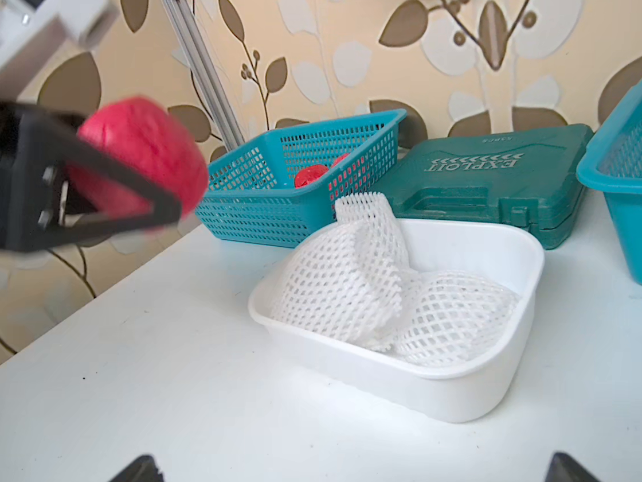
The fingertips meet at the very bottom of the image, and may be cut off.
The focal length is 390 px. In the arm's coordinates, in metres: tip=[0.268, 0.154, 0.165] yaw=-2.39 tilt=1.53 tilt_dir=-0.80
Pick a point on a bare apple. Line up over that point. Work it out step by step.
Bare apple: at (139, 141)
Going straight down, the gripper lands: below the picture
Gap right in the picture ≈ -0.115 m
Gap up in the picture ≈ 0.181 m
Picture right, in the arm's axes = (cos(yaw), sin(yaw)) = (cos(-2.39), sin(-2.39)) = (-0.731, -0.683)
Picture up, in the arm's axes = (-sin(yaw), cos(yaw)) = (0.683, -0.731)
Move = gap right · picture right + gap up · picture up = -0.115 · (-0.731, -0.683) + 0.181 · (0.683, -0.731) = (0.208, -0.054) m
New position = tip + move = (0.268, 0.154) + (0.208, -0.054) = (0.476, 0.100) m
Distance to move = √(0.208² + (-0.054)²) = 0.215 m
Lined up already (within 0.02 m)? 0.215 ≥ 0.02, so no
